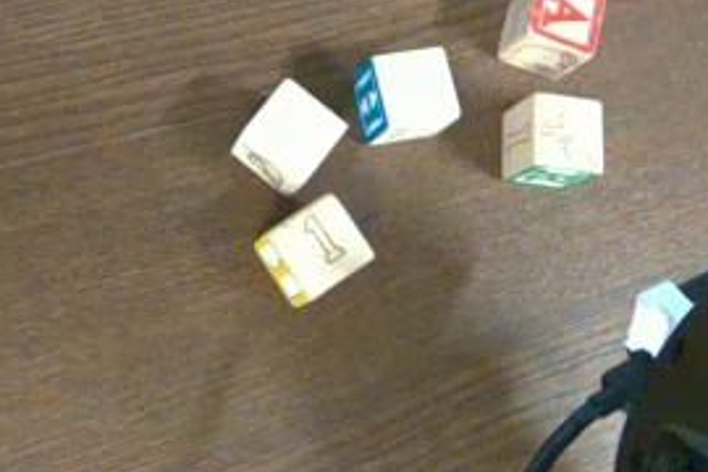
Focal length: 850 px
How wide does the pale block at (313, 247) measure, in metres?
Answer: about 0.036 metres
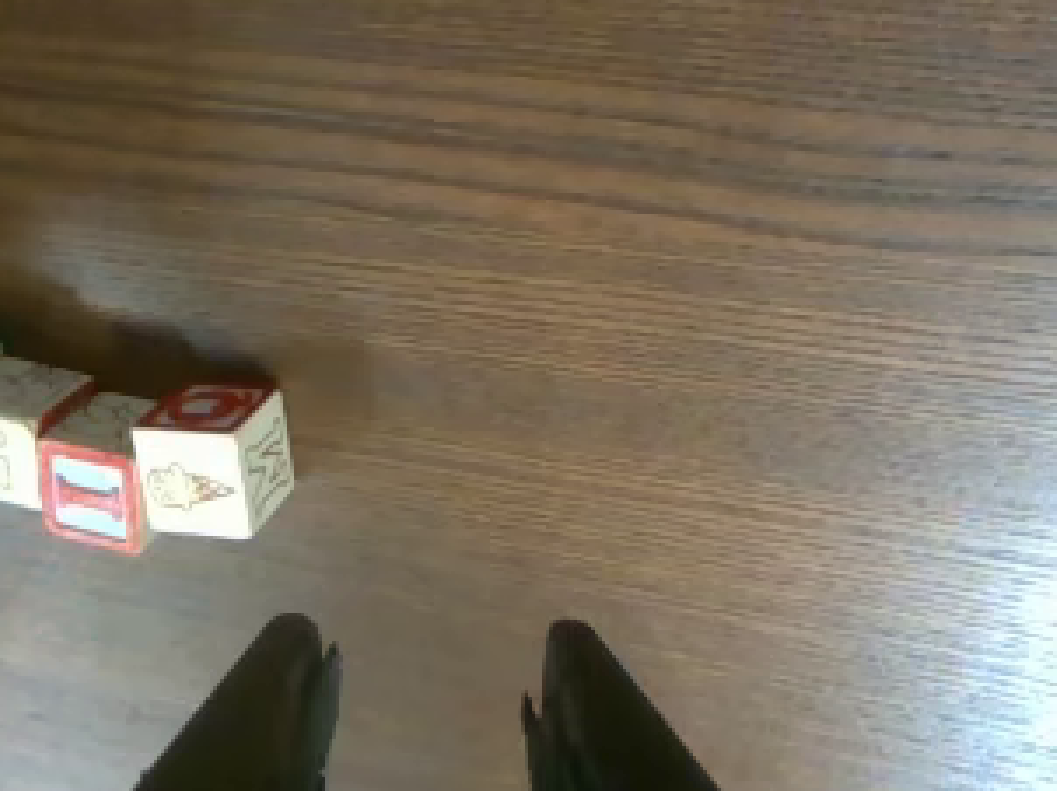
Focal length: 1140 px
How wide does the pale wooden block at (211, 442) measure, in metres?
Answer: about 0.041 metres
